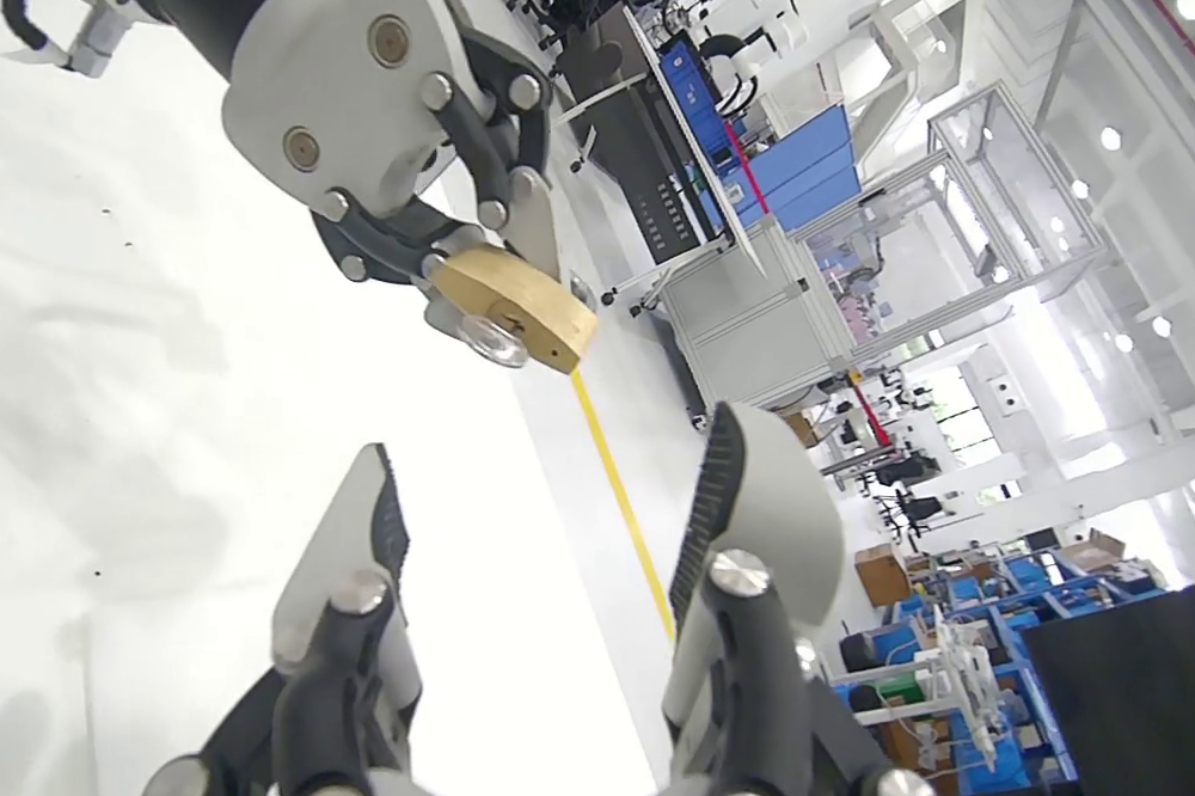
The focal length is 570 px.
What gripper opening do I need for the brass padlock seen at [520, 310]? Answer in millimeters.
21
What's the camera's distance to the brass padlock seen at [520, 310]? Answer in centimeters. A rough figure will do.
17
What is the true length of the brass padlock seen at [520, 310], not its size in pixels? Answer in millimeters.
50
